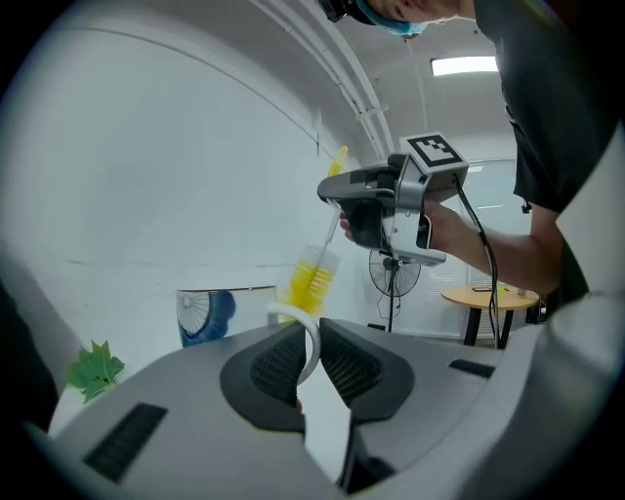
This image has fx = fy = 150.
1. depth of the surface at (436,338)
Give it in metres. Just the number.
1.34
